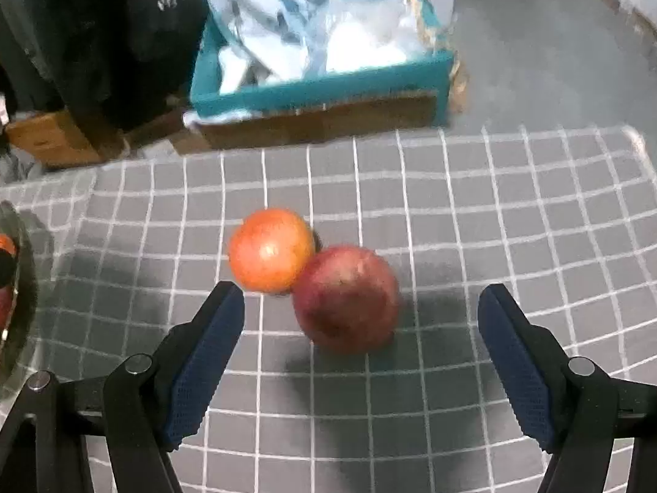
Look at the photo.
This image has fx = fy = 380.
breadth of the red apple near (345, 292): 7cm
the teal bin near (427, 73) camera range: 46cm
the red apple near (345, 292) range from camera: 22cm
